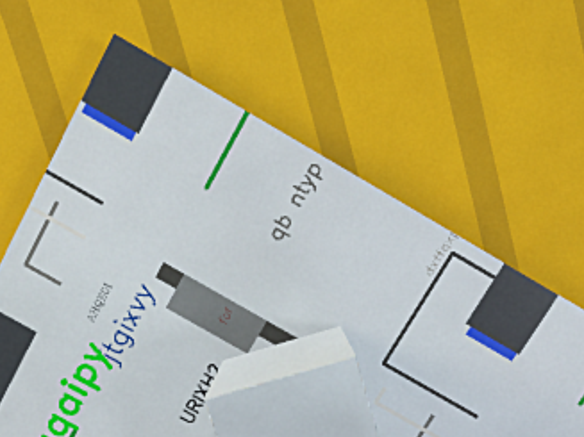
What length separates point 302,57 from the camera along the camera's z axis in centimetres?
18.1

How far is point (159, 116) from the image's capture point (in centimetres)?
16.8

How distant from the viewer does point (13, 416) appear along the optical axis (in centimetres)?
16.5

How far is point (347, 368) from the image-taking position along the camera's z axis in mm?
127

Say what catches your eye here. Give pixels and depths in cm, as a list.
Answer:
- cube (299,434): 12.6 cm
- book (252,263): 16.7 cm

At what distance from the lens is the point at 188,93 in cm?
16.8
